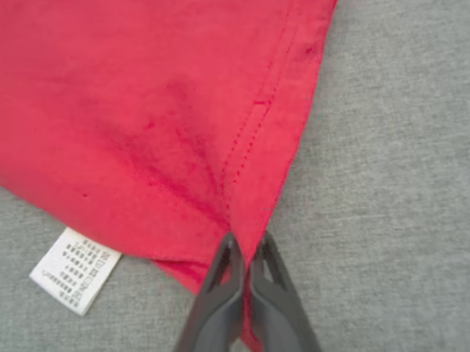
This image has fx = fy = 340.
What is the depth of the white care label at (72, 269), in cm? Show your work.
Actual span ~ 2.3 cm
Endpoints: (54, 298), (92, 240)
Apparent span = sqrt((92 - 54)**2 + (298 - 240)**2) = 69 px
Distance = focal length * actual span / apparent span = 340 * 2.3 / 69 = 11.3 cm
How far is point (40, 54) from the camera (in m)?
0.150
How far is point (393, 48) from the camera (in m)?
0.128
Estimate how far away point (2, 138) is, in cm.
13.8
